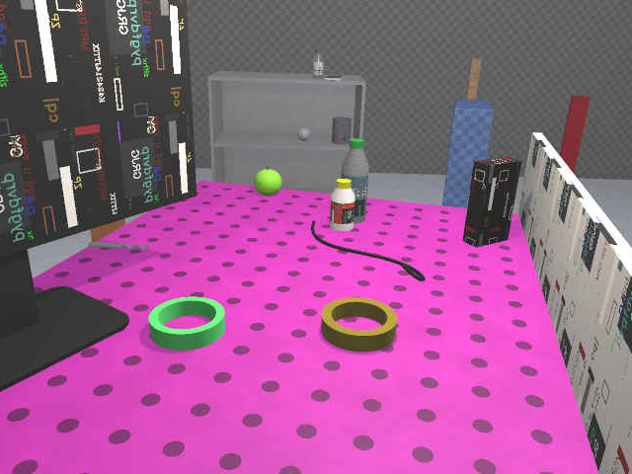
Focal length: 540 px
how far away is the spot at pixel column 481, row 246 from the box located at column 491, row 200
No need to be exact. 91 millimeters
between the bottle located at column 356, row 176 and the spot at pixel column 159, row 472 which is further from camera the bottle located at column 356, row 176
What's the distance to the spot at pixel column 66, row 321 from the camera position? No need to be exact. 713 millimeters
Which is further off, the spot at pixel column 481, row 246 or the spot at pixel column 213, row 344? the spot at pixel column 481, row 246
Say how far the bottle located at column 356, row 176 is from the spot at pixel column 66, row 321. No need to be exact. 608 millimeters
I'd like the distance from the camera to the box located at column 491, row 200. No need to be exact. 999 millimeters
Give me the range from the camera to the spot at pixel column 162, row 252. No need to be exact. 957 millimeters
